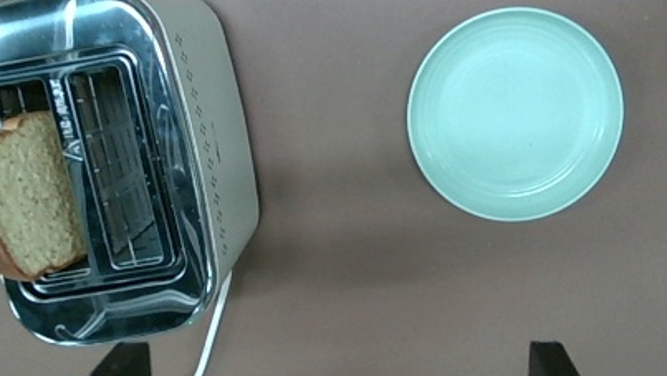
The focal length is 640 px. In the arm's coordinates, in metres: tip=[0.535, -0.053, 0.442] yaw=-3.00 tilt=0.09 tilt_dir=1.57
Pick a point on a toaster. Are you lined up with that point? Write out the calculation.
Toaster: pixel (129, 68)
Going straight down, the gripper lands at: (378, 93)
Error right in the image ≈ -0.158 m
Error up in the image ≈ 0.047 m
Image right, in the arm's axes = (cos(yaw), sin(yaw)) = (cos(-3.00), sin(-3.00)) = (-0.990, -0.141)
Image up, in the arm's axes = (-sin(yaw), cos(yaw)) = (0.141, -0.990)
Move = error right × image right + error up × image up = -0.158 × (-0.990, -0.141) + 0.047 × (0.141, -0.990) = (0.163, -0.024) m
New position = tip + move = (0.535, -0.053) + (0.163, -0.024) = (0.698, -0.077) m
Length of the move = √(0.163² + (-0.024)²) = 0.165 m
Lined up (within 0.02 m)? 0.165 ≥ 0.02, so no
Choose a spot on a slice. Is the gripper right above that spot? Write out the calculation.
Slice: pixel (22, 204)
Going straight down, the gripper lands at: (378, 93)
Error right in the image ≈ -0.228 m
Error up in the image ≈ -0.037 m
Image right, in the arm's axes = (cos(yaw), sin(yaw)) = (cos(-3.00), sin(-3.00)) = (-0.990, -0.141)
Image up, in the arm's axes = (-sin(yaw), cos(yaw)) = (0.141, -0.990)
Move = error right × image right + error up × image up = -0.228 × (-0.990, -0.141) + (-0.037) × (0.141, -0.990) = (0.221, 0.069) m
New position = tip + move = (0.535, -0.053) + (0.221, 0.069) = (0.756, 0.016) m
Length of the move = √(0.221² + 0.069²) = 0.232 m
Lined up (within 0.02 m)? 0.232 ≥ 0.02, so no
